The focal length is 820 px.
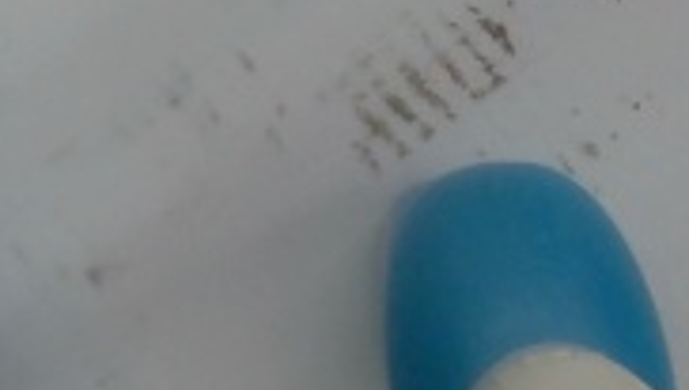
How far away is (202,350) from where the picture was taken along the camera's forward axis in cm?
31.7

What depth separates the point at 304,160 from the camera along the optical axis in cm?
31.9

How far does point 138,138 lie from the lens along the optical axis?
320 mm

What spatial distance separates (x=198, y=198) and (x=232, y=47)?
0.060 meters

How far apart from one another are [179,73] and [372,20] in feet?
0.253

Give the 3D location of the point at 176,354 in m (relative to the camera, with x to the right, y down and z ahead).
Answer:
(-0.067, 0.063, 0.317)

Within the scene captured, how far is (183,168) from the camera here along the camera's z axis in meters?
0.319

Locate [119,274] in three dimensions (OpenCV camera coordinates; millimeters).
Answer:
(-90, 32, 318)

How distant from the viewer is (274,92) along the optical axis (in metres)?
0.320

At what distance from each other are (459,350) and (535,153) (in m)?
0.178

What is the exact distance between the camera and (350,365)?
316 mm

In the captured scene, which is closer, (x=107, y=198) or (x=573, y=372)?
(x=573, y=372)

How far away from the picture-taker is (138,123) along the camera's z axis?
32.0cm

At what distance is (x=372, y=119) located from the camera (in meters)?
0.319

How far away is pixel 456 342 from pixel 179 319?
18.5 centimetres

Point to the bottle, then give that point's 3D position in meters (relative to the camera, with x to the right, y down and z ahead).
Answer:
(531, 365), at (0.030, 0.028, 0.137)
